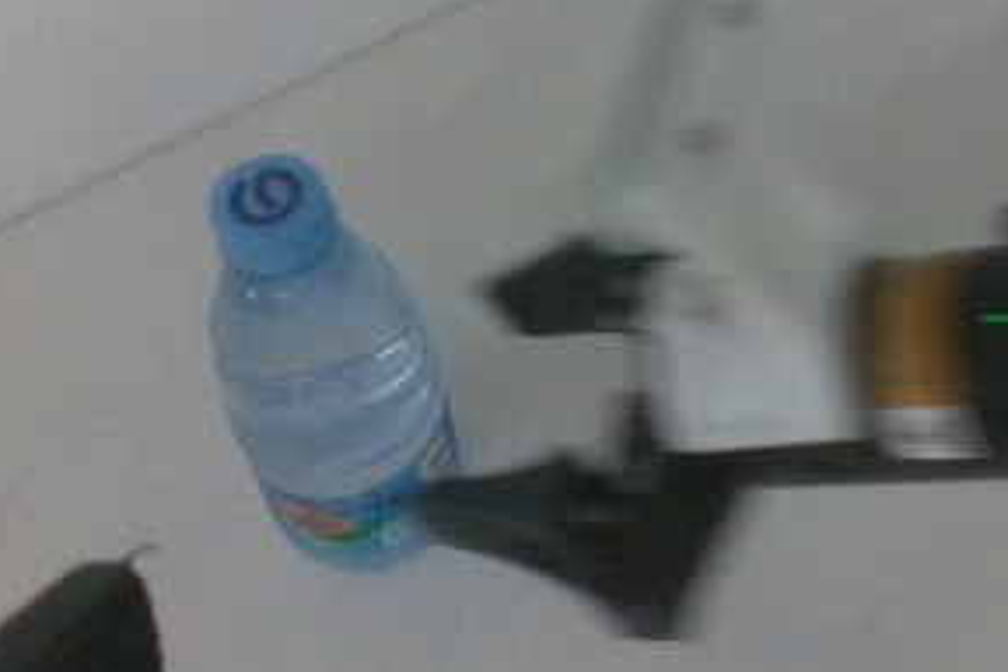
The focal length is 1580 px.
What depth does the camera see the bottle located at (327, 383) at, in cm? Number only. 43.4
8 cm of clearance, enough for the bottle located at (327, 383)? Yes
